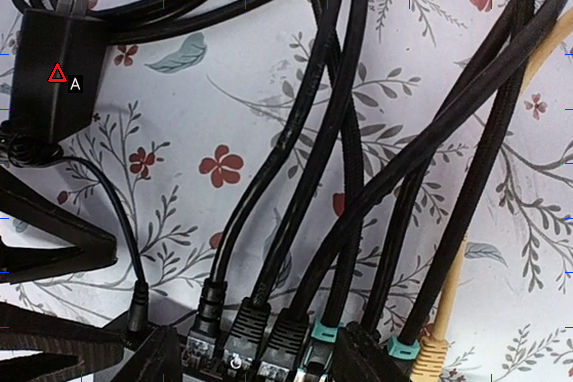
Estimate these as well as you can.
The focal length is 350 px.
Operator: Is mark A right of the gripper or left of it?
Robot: left
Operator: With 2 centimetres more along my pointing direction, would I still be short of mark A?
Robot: yes
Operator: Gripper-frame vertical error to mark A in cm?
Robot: up: 6.9 centimetres
